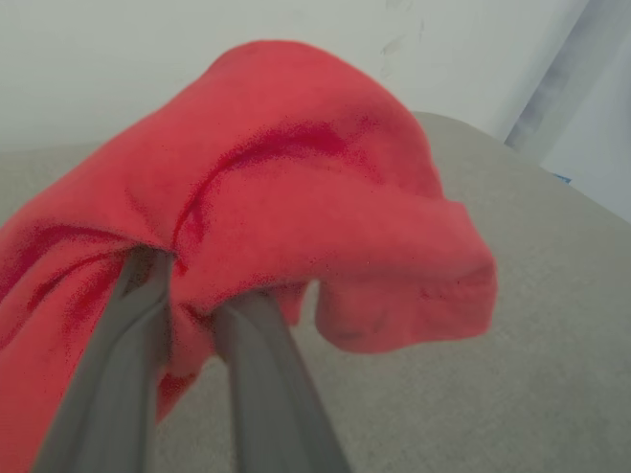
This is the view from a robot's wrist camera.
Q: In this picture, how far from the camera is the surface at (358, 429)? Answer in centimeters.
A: The surface at (358, 429) sits about 25.8 cm away.
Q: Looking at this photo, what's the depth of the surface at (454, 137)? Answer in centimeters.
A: It's 64.5 cm away.
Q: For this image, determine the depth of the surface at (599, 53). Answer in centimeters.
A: Around 98.3 cm.
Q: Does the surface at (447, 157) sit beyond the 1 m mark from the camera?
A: no
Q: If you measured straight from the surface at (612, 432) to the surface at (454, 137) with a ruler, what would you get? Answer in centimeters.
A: About 40.4 cm, straight-line.
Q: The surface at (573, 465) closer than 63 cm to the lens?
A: yes
